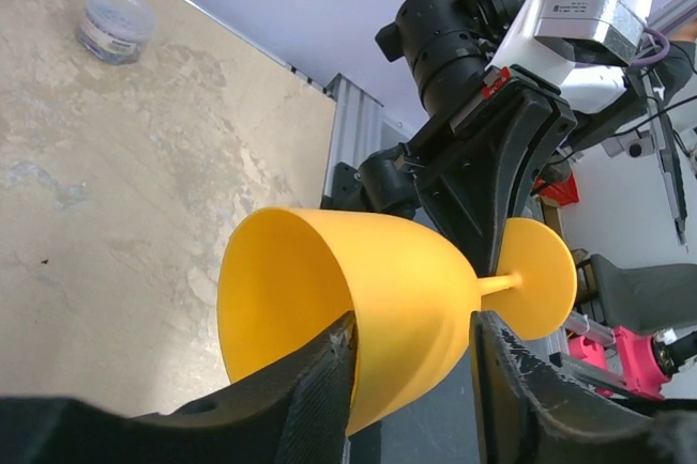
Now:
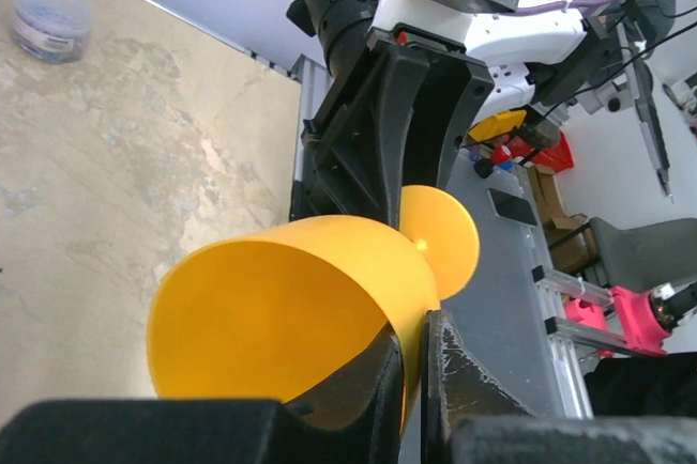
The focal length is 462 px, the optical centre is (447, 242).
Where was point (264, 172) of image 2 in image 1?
[296, 185]
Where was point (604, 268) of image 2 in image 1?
[602, 306]
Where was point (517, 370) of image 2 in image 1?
hidden
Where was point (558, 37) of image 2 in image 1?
[601, 90]
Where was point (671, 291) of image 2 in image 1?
[674, 336]
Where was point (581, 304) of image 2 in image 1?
[585, 341]
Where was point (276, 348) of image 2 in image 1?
hidden
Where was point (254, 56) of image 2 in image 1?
[294, 70]
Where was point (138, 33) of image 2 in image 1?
[191, 41]
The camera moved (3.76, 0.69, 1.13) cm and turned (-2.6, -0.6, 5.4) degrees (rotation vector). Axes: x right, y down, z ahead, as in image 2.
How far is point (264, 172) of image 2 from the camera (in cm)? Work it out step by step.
Same point in image 1: (296, 185)
Lens distortion: small
Corrected for the turn = (296, 185) rotated by (2.6, 0.6, -5.4) degrees = (295, 178)
Shift in x = 295 - 264 = 31 px
Pixels from centre = 295 - 447 = -152 px
Depth = (focal length * move right - pixels from centre * move ahead) / shift = (462 * 3.76 - (-152) * 1.13) / 31 = (1737.12 - (-171.76)) / 31 = 1908.88 / 31 = 61.6 cm
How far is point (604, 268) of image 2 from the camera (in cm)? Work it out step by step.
Same point in image 1: (602, 306)
Lens distortion: small
Corrected for the turn = (602, 306) rotated by (2.6, 0.6, -5.4) degrees = (611, 270)
Shift in x = 611 - 604 = 7 px, too small to triangulate
Estimated depth ~ 221.7 cm
